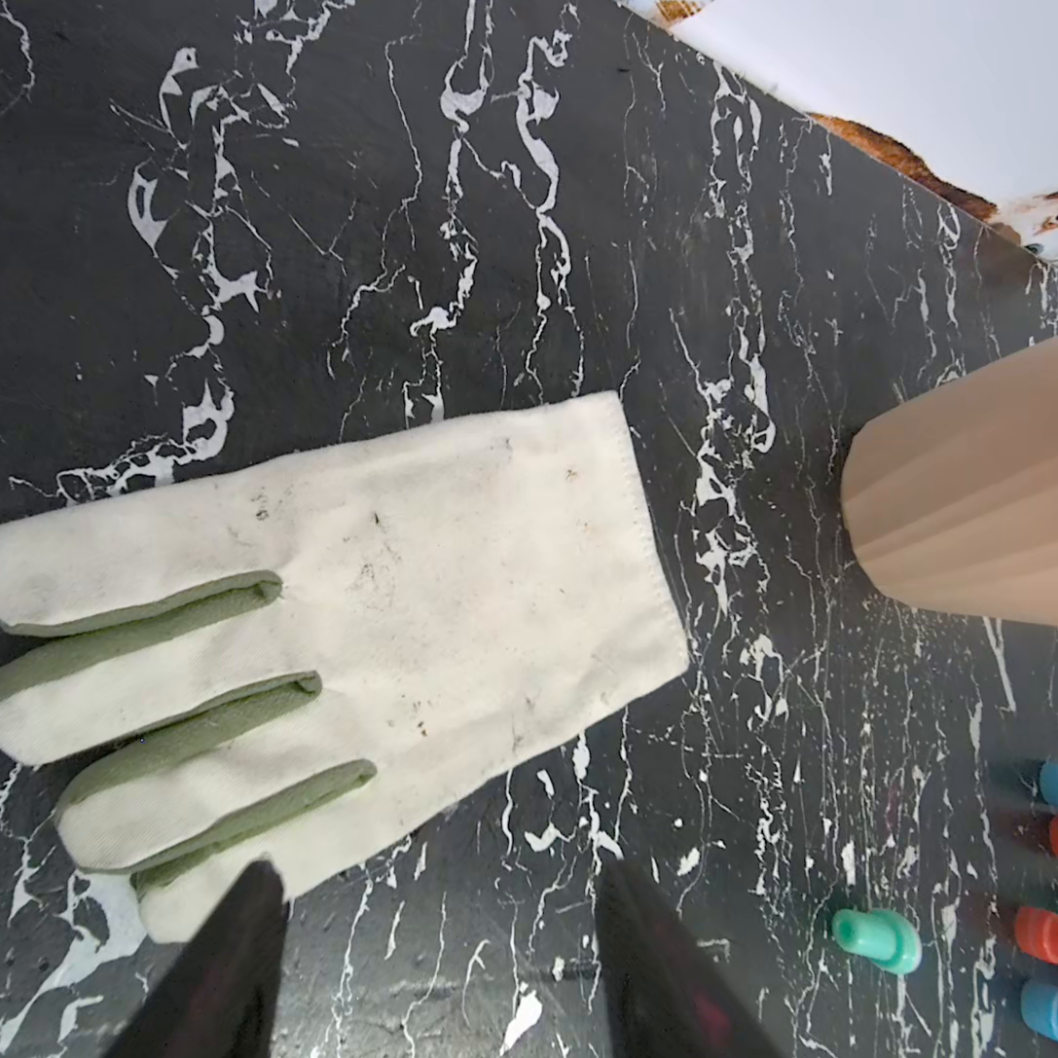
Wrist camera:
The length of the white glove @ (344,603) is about 25.7 centimeters.
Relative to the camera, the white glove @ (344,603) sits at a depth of 23.4 centimeters.
